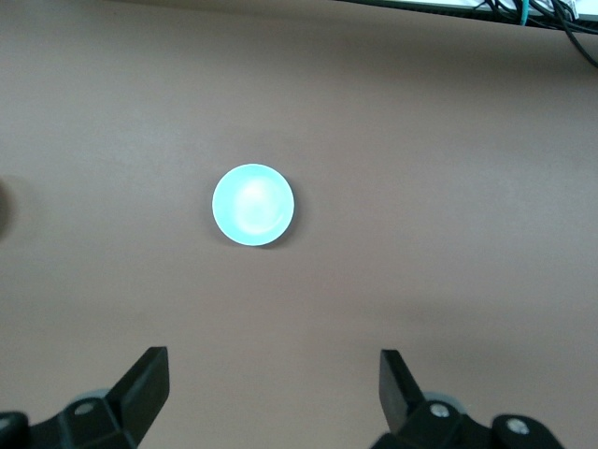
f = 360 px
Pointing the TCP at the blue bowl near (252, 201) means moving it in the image up.
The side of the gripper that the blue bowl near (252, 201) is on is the left.
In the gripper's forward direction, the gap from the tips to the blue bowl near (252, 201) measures 41.4 centimeters.
